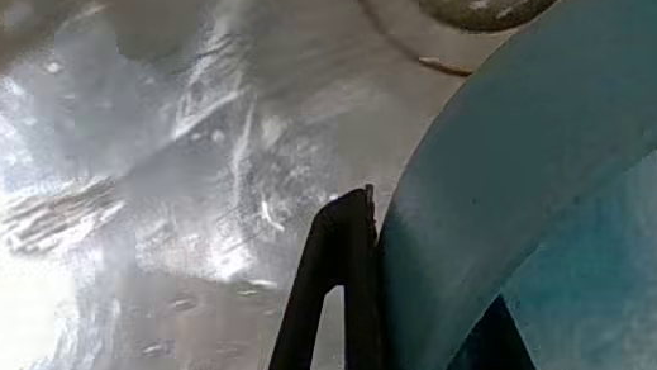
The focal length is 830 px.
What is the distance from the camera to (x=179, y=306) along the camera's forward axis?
284mm

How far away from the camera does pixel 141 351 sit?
0.280 metres

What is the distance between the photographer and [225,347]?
29.1cm

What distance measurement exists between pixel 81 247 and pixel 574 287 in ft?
0.582

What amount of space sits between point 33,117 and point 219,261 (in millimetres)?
78

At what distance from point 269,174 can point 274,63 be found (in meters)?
0.038

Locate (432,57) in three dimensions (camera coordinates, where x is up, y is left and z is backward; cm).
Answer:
(4.6, -3.8, -31.0)

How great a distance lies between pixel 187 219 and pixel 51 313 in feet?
0.181

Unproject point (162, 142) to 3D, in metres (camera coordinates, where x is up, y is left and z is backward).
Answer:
(0.014, 0.056, -0.276)

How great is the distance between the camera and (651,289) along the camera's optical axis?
0.147m

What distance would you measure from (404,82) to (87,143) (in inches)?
4.52

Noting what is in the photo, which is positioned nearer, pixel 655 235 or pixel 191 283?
pixel 655 235

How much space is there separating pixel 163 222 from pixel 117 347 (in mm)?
46

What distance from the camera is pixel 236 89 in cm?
28.2

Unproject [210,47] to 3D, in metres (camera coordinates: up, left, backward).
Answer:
(0.045, 0.039, -0.277)

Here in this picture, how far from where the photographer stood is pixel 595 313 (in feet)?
0.487

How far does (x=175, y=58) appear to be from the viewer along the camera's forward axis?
0.274m

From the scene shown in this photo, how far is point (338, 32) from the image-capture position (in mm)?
293

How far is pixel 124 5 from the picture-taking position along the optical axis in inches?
10.45
